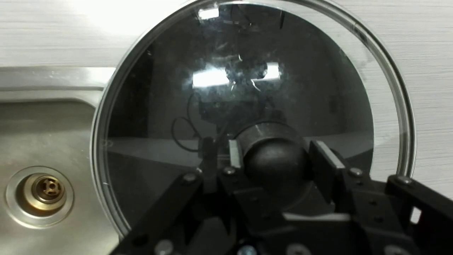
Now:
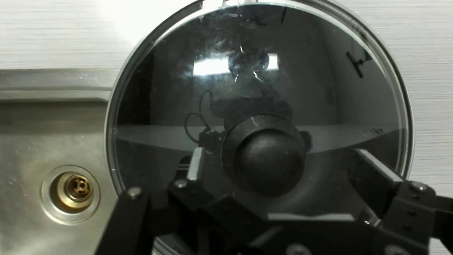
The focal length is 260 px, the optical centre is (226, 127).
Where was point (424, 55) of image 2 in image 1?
[393, 53]
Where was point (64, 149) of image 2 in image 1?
[30, 149]
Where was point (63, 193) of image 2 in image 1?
[31, 195]
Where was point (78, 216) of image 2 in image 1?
[50, 219]
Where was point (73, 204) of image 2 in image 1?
[43, 206]
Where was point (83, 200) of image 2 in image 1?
[54, 202]
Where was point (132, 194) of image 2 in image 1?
on the gripper
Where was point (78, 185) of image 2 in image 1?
[48, 186]
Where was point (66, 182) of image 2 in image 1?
[34, 183]
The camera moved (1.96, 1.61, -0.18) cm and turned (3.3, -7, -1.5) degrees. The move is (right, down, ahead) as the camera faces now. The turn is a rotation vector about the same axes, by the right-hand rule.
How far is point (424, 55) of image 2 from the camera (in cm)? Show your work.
In image 1: (393, 53)
Lens distortion: small
With the camera's turn undone = (393, 53) rotated by (-3.3, 7, 1.5) degrees = (441, 68)
Shift in x = 441 - 424 = 17 px
Pixels from centre = 441 - 226 = 215 px
Depth = (focal length · move right - pixels from centre · move ahead) / shift = (260 · 1.96 - 215 · (-0.18)) / 17 = (509.6 - (-38.7)) / 17 = 548.3 / 17 = 32.3 cm
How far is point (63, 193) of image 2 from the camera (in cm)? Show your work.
In image 1: (31, 195)
Lens distortion: small
With the camera's turn undone = (31, 195) rotated by (-3.3, 7, 1.5) degrees = (72, 201)
Shift in x = 72 - 63 = 9 px, too small to triangulate
Depth by eye ≈ 52.9 cm
